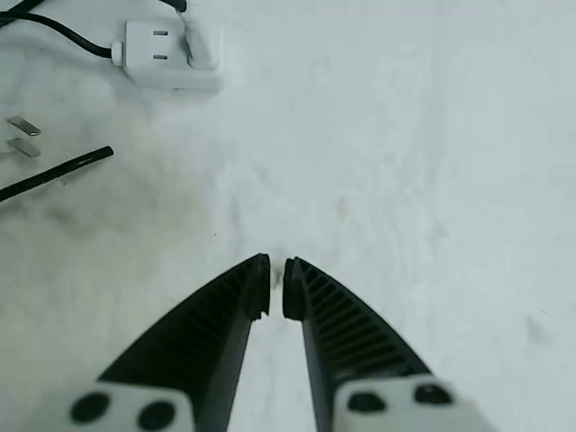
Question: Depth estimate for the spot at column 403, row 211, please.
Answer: 21.5 centimetres.

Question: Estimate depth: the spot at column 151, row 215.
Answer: 21.1 centimetres.

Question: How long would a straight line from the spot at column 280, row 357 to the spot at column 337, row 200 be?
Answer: 8.6 centimetres.

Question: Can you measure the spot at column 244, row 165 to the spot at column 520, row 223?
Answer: 14.9 centimetres.

